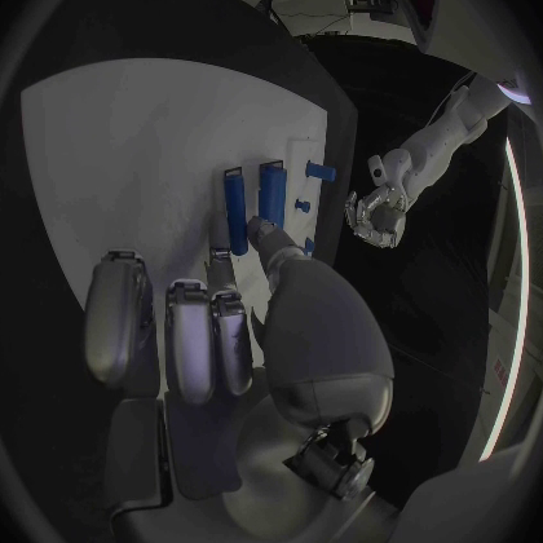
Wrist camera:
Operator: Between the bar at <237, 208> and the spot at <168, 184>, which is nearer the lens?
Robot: The spot at <168, 184>
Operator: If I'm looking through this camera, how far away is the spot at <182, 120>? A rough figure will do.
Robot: ~9 cm
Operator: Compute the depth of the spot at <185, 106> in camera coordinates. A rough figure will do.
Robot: ~9 cm
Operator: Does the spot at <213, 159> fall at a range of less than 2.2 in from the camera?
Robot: No
